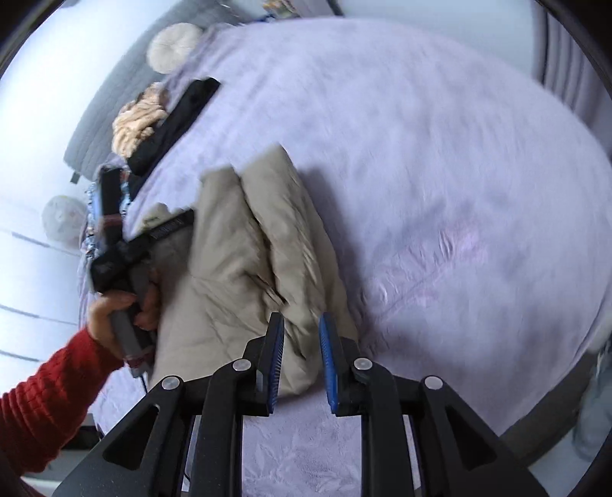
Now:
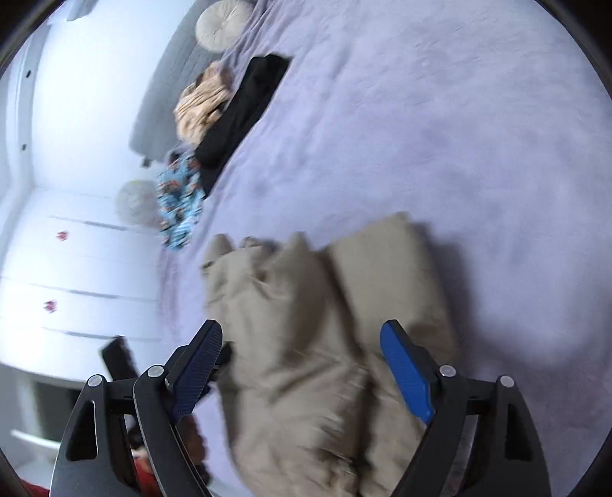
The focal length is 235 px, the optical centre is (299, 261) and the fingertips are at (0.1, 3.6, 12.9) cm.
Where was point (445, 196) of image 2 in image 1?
[311, 153]
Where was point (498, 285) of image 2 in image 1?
[347, 190]
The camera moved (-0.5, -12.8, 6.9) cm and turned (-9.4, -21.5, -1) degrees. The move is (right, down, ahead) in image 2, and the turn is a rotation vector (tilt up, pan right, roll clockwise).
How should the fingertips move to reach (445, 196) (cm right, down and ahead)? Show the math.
In image 1: (311, 153)
Lens distortion: significant, but it mostly cancels in the depth
Without the rotation = (311, 153) rotated by (9.4, 21.5, 1) degrees = (415, 88)
Shift in y = 88 - 196 = -108 px
Pixels from centre = 88 - 261 = -173 px
Depth = (focal length · move down - pixels from centre · move ahead) / shift = (235 · (-12.8) - (-173) · 6.9) / (-108) = (-3008 - (-1193.7)) / (-108) = -1814.3 / (-108) = 16.8 cm
Right of the camera ≈ 12.5 cm
Down from the camera ≈ -5.6 cm
Offset = (right, down, depth) - fingertips = (12.5, -5.6, 16.8) - (0.1, 3.6, 12.9) = (12.4, -9.2, 3.9) cm
Is that point where the fingertips would close? no
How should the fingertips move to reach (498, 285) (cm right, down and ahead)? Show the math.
In image 1: (347, 190)
Lens distortion: too large to triangulate
Depth ≈ 12.3 cm
Right of the camera ≈ 14.2 cm
Down from the camera ≈ 1.8 cm
Offset = (right, down, depth) - fingertips = (14.2, 1.8, 12.3) - (0.1, 3.6, 12.9) = (14.1, -1.8, -0.6) cm
Is that point where the fingertips would close? no
